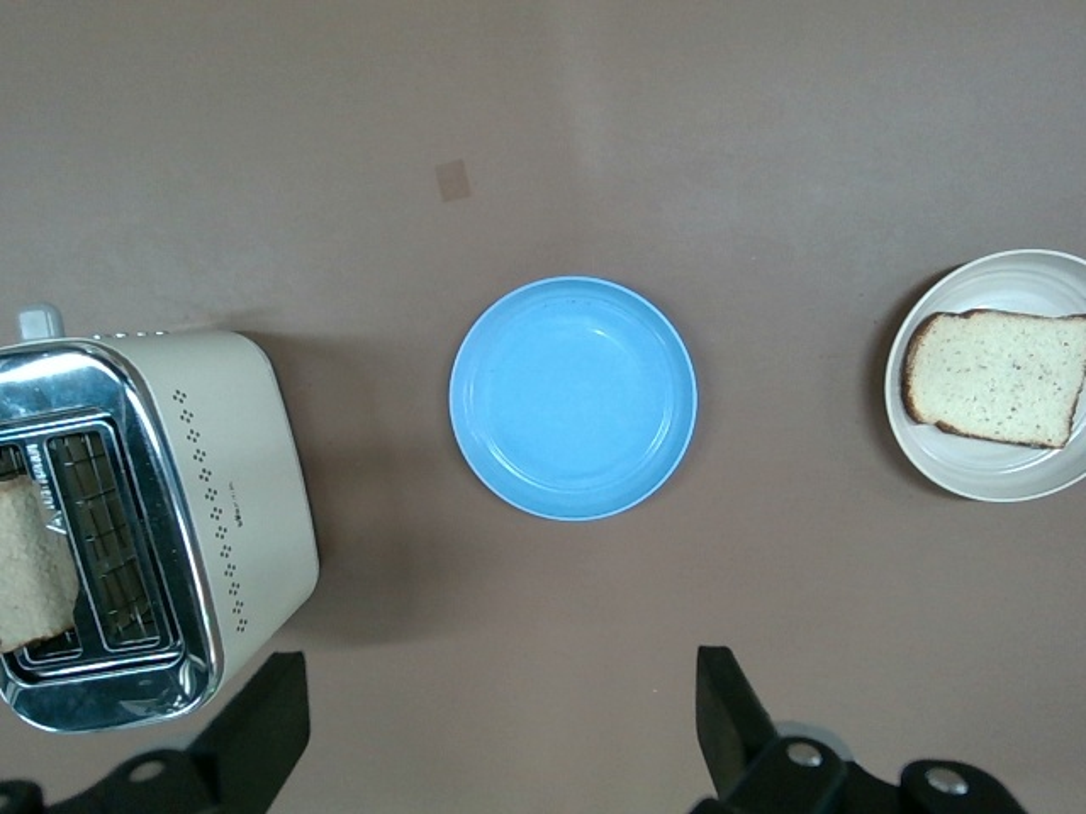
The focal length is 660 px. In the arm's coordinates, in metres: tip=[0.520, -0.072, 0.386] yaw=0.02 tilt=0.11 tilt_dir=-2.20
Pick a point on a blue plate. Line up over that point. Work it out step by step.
Blue plate: at (574, 389)
Where the gripper would land: (566, 407)
Error right in the picture ≈ 0.006 m
Error up in the picture ≈ 0.015 m
Picture right, in the arm's axes = (cos(yaw), sin(yaw)) = (cos(0.02), sin(0.02)) = (1.000, 0.020)
Picture up, in the arm's axes = (-sin(yaw), cos(yaw)) = (-0.020, 1.000)
Move = error right × picture right + error up × picture up = 0.006 × (1.000, 0.020) + 0.015 × (-0.020, 1.000) = (0.006, 0.015) m
New position = tip + move = (0.520, -0.072) + (0.006, 0.015) = (0.526, -0.057) m
Distance to move = √(0.006² + 0.015²) = 0.016 m
Lined up before moving (within 0.02 m)? 0.016 < 0.02, so yes
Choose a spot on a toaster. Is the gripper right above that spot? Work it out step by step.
Toaster: at (153, 440)
Where the gripper would land: (566, 407)
Error right in the picture ≈ -0.240 m
Error up in the picture ≈ 0.011 m (as if seen from straight overhead; perspective puts the point's pixel below the landing spot)
Picture right, in the arm's axes = (cos(yaw), sin(yaw)) = (cos(0.02), sin(0.02)) = (1.000, 0.020)
Picture up, in the arm's axes = (-sin(yaw), cos(yaw)) = (-0.020, 1.000)
Move = error right × picture right + error up × picture up = -0.240 × (1.000, 0.020) + 0.011 × (-0.020, 1.000) = (-0.240, 0.006) m
New position = tip + move = (0.520, -0.072) + (-0.240, 0.006) = (0.280, -0.066) m
Distance to move = √((-0.240)² + 0.006²) = 0.240 m
Lined up (within 0.02 m)? 0.240 ≥ 0.02, so no
